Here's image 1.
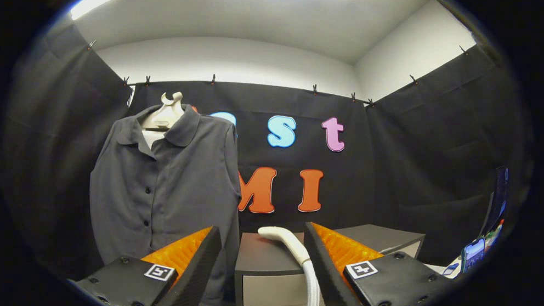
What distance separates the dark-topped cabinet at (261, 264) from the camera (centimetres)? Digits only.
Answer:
34
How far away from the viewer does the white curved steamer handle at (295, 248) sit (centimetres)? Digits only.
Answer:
40
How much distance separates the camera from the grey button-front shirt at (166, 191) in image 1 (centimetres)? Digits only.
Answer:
38
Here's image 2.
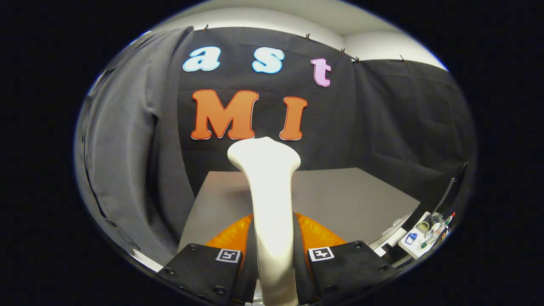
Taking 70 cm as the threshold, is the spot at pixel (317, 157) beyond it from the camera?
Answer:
Yep
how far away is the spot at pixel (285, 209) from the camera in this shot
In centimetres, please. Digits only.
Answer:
12
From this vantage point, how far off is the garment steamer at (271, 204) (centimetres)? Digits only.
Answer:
12
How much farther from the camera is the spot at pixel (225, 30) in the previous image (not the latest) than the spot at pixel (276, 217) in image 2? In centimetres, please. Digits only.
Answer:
198
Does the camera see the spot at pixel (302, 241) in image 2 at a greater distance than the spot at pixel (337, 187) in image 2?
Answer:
Nope
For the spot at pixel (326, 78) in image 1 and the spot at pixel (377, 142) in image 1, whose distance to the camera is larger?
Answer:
spot at pixel (326, 78) in image 1
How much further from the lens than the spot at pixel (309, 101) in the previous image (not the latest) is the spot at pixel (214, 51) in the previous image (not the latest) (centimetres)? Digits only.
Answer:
72
